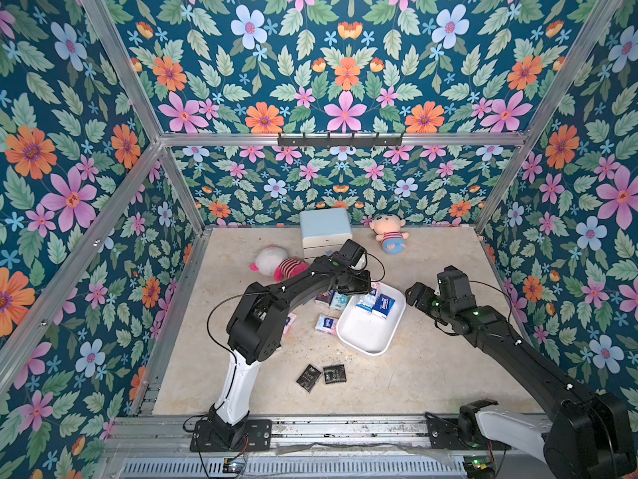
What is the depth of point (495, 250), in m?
1.158
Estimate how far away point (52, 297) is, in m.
0.568
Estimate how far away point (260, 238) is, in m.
1.187
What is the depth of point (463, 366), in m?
0.873
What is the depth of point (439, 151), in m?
1.003
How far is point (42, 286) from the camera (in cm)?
58.8
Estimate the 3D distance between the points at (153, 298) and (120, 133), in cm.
50.4
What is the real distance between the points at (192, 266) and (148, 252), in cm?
21.8
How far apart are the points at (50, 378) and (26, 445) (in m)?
0.117
